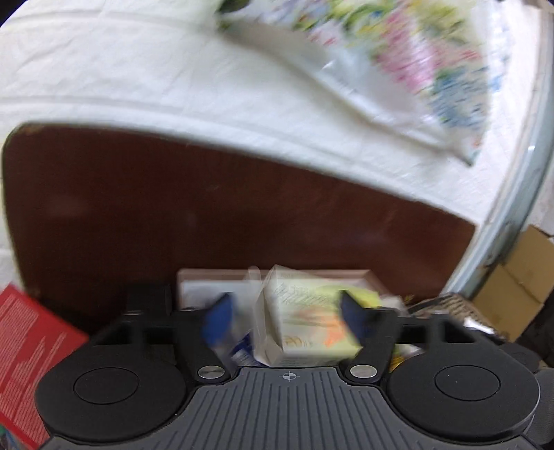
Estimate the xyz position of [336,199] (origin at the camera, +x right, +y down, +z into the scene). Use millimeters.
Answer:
(54, -39, 281)

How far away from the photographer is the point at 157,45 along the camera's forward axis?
142 millimetres

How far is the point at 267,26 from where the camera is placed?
13.7cm

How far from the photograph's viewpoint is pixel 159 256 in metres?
0.222

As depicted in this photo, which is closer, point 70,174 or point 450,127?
point 70,174

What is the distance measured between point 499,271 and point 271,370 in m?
1.466

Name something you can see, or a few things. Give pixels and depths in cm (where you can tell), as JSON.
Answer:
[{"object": "red box", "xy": [24, 353]}, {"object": "dark brown board", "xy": [208, 215], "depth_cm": 22.5}, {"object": "white bedsheet", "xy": [139, 69], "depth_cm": 14.7}, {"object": "floral pillow", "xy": [433, 69], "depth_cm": 21.1}]

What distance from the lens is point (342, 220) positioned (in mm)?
301

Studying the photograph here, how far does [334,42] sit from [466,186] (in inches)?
19.28

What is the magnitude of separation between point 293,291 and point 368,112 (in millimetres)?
205

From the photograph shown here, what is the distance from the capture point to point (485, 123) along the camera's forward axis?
0.263 metres

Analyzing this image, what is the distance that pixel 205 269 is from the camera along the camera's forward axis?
252mm

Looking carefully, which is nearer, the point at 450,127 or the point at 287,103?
the point at 287,103

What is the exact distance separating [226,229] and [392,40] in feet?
0.815

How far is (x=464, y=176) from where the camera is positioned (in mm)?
454

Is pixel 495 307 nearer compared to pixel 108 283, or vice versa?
pixel 108 283

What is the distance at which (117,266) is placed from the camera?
0.206 m

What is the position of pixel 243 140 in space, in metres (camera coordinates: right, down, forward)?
(-0.039, -0.087, 0.222)
